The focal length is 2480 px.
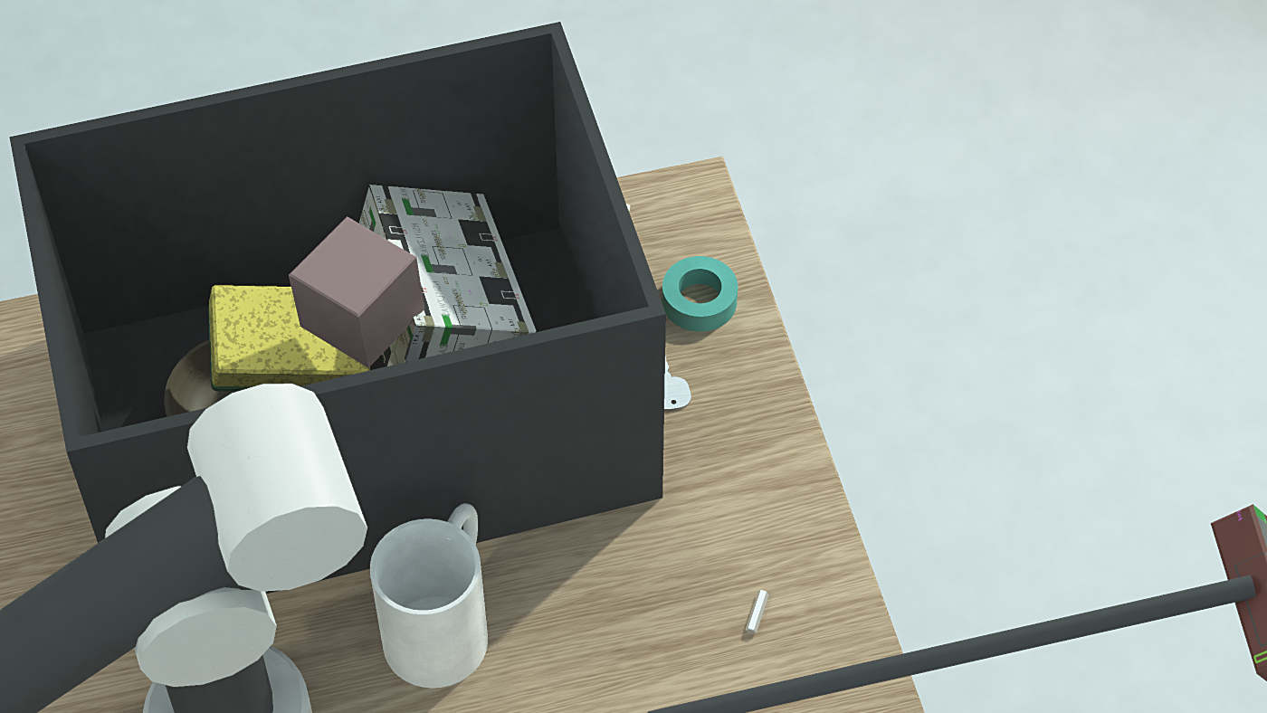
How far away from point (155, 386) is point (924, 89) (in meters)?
1.414

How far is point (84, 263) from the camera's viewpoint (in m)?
1.763

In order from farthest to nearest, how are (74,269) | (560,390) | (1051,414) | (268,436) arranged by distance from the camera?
(1051,414) → (74,269) → (560,390) → (268,436)

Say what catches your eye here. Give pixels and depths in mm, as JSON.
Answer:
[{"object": "mug", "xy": [431, 581], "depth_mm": 1680}]

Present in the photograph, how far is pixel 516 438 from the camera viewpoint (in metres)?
1.634

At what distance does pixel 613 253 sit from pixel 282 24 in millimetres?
1479

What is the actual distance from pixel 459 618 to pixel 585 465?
0.494 ft

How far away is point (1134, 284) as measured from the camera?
2.811 metres

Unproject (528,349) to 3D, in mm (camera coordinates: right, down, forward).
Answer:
(-66, -4, 1556)

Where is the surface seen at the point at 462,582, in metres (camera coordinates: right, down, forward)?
(-0.115, 0.152, 1.668)

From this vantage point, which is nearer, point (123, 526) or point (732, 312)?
point (123, 526)

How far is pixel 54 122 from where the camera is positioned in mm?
2949

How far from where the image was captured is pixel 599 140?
5.412 feet

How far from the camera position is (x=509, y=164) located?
1.805 metres

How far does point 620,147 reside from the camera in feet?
9.604

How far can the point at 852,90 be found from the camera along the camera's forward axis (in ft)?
9.772

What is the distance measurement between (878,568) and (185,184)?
109.6cm

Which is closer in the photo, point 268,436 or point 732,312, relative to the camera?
point 268,436
